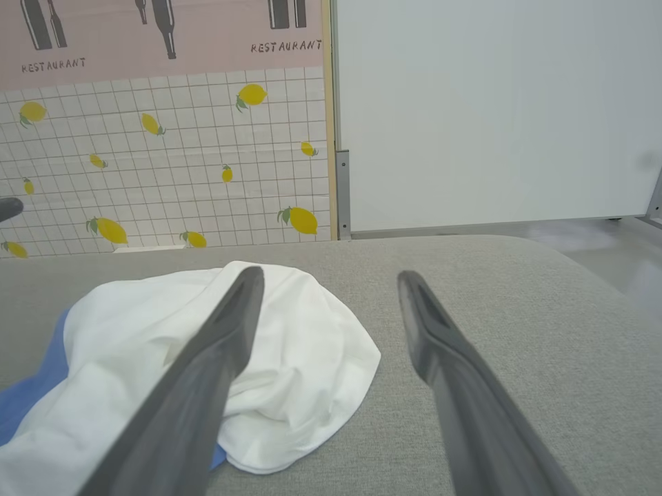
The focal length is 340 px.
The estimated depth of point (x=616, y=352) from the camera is 30.1 centimeters.
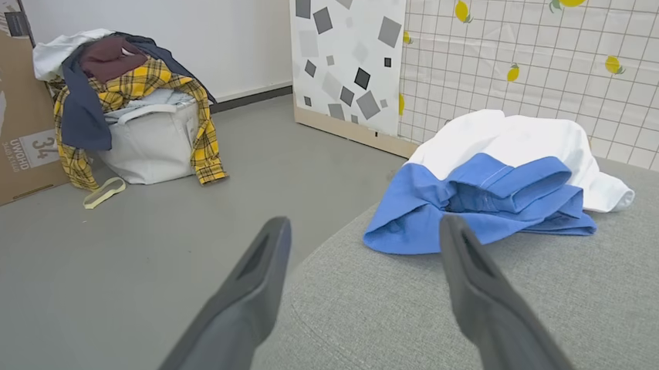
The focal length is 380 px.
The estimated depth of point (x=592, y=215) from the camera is 38.3 centimeters.
